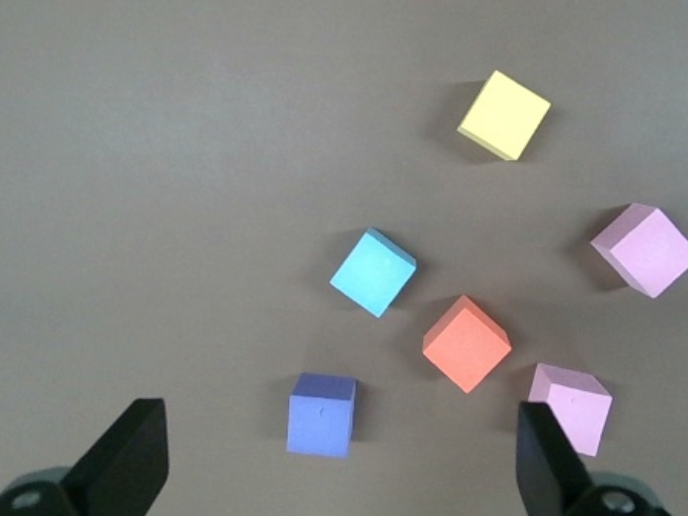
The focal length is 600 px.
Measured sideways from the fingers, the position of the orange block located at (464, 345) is 9.1 cm right.
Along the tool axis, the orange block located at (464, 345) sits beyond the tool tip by 39.9 cm.
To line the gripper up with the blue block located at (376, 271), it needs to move 0.7 cm right.
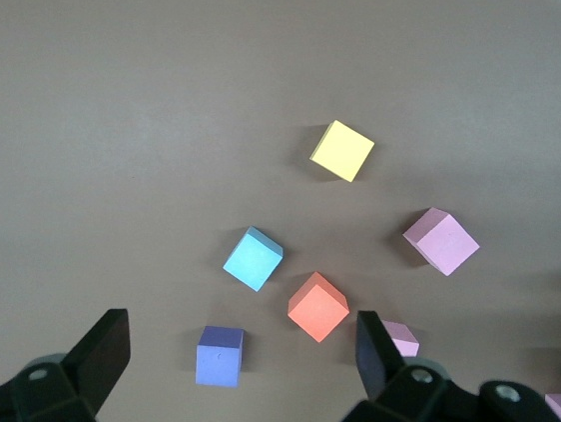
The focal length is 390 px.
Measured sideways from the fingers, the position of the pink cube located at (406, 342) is 20.4 cm right.
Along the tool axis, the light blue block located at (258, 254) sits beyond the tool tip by 36.5 cm.
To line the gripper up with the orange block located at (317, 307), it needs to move 8.1 cm right.
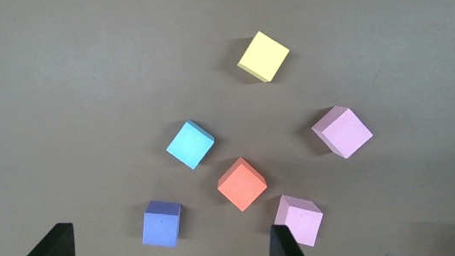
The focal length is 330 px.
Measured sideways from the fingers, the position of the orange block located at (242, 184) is 9.6 cm right.
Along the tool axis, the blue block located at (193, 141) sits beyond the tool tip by 41.0 cm.
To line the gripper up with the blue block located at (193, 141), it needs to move 1.0 cm right.
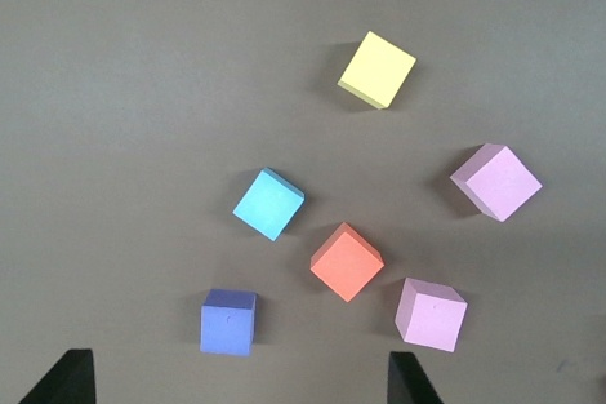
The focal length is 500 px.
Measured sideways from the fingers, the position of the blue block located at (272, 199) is 1.0 cm right.
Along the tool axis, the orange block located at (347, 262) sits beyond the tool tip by 41.1 cm.
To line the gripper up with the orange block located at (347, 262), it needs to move 9.6 cm right.
